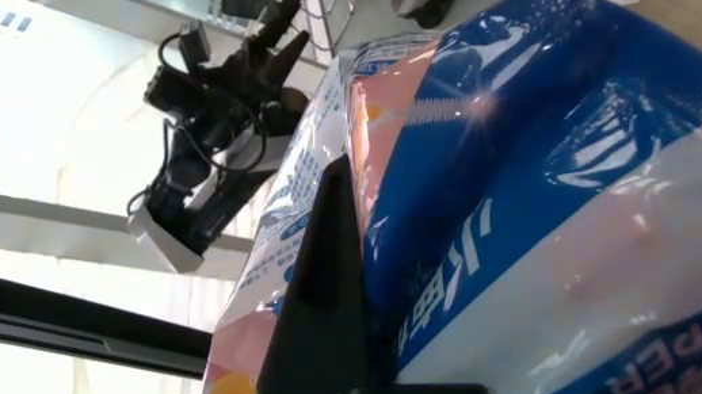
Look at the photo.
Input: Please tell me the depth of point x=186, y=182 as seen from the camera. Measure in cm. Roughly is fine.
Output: 60 cm
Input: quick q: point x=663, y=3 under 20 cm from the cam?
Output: no
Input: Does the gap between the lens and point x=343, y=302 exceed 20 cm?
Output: no
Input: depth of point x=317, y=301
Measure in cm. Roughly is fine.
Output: 8 cm
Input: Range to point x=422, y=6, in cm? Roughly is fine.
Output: 201 cm
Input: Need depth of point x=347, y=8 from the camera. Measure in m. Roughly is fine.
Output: 3.14 m
